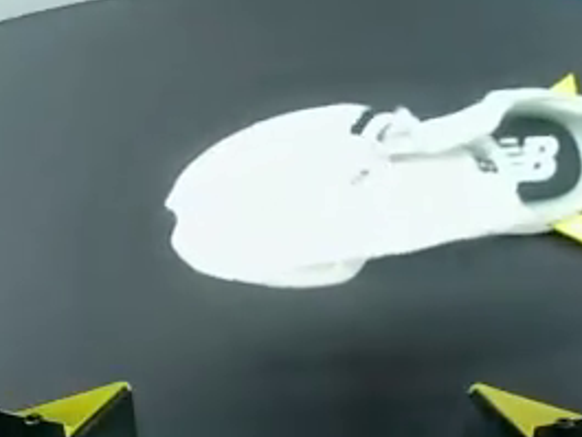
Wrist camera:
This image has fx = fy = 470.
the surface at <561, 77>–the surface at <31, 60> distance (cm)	43.7
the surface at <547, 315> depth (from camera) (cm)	30.8
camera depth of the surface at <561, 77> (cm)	32.3
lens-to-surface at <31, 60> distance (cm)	32.5
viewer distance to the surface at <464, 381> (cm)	30.4
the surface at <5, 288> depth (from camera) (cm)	31.0
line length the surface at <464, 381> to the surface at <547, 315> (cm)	8.2
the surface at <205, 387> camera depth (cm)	30.5
